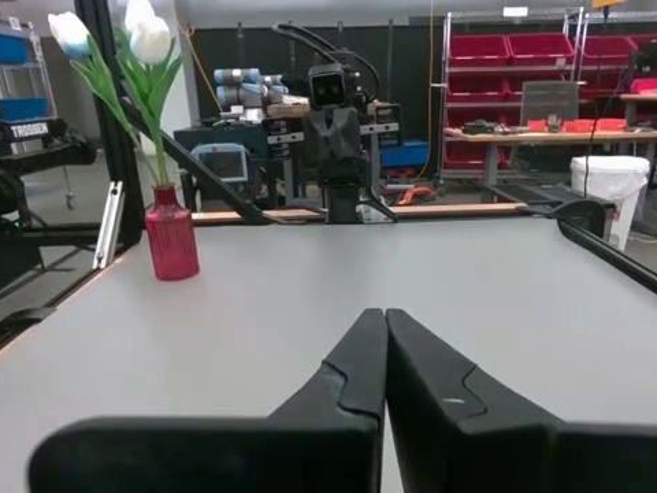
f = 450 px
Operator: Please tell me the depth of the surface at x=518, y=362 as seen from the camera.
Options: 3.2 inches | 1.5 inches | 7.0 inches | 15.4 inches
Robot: 15.4 inches
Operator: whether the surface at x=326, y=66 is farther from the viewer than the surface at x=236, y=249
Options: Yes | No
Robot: No
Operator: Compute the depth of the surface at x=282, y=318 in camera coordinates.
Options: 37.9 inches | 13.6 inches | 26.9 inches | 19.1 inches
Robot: 19.1 inches
